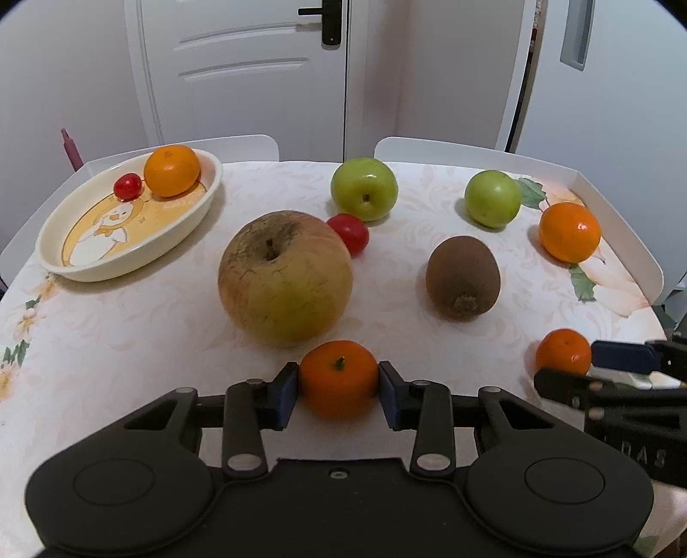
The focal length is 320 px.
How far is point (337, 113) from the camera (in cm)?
103.8
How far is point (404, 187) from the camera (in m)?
0.30
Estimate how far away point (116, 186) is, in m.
0.27
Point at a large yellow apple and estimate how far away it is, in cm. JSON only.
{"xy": [284, 277], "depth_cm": 14.1}
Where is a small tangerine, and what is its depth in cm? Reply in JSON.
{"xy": [337, 378], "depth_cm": 13.3}
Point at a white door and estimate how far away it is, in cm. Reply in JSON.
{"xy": [258, 65], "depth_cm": 88.4}
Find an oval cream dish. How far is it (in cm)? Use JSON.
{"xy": [129, 223], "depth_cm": 25.3}
